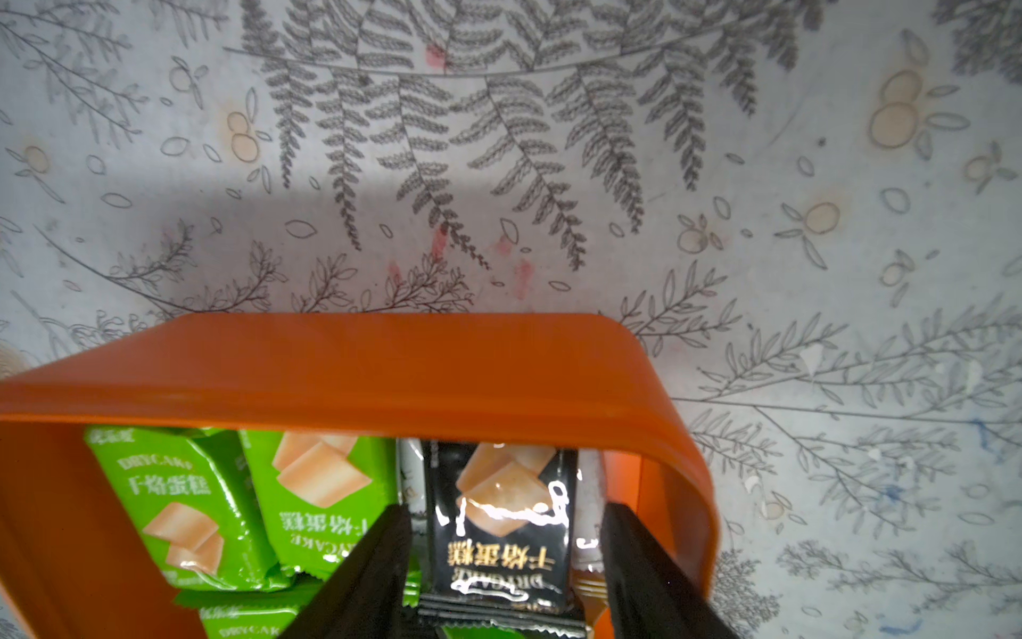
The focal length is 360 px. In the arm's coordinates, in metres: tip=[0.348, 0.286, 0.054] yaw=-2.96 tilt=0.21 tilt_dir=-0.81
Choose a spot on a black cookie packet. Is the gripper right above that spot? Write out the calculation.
Black cookie packet: pixel (498, 489)
Going straight down, the gripper lands at: (510, 506)
Gap right in the picture: about -0.003 m
Gap up in the picture: about 0.005 m
Picture right, in the arm's axes = (cos(yaw), sin(yaw)) = (cos(-2.96), sin(-2.96)) = (-0.984, -0.181)
Picture up, in the arm's axes = (-sin(yaw), cos(yaw)) = (0.181, -0.984)
Move = gap right * picture right + gap up * picture up = -0.003 * (-0.984, -0.181) + 0.005 * (0.181, -0.984) = (0.004, -0.004) m
Target = tip + move = (0.348, 0.286) + (0.004, -0.004) = (0.352, 0.282) m
Distance to move = sqrt(0.004^2 + (-0.004)^2) = 0.006 m
Lined up (within 0.02 m)? 0.006 < 0.02, so yes
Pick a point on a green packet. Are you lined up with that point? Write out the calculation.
Green packet: pixel (179, 477)
Going straight down, the gripper lands at: (510, 506)
Gap right in the picture: about -0.105 m
Gap up in the picture: about -0.002 m
Picture right, in the arm's axes = (cos(yaw), sin(yaw)) = (cos(-2.96), sin(-2.96)) = (-0.984, -0.181)
Picture up, in the arm's axes = (-sin(yaw), cos(yaw)) = (0.181, -0.984)
Move = gap right * picture right + gap up * picture up = -0.105 * (-0.984, -0.181) + (-0.002) * (0.181, -0.984) = (0.103, 0.021) m
Target = tip + move = (0.348, 0.286) + (0.103, 0.021) = (0.451, 0.307) m
Distance to move = sqrt(0.103^2 + 0.021^2) = 0.105 m
Lined up (within 0.02 m)? 0.105 >= 0.02, so no
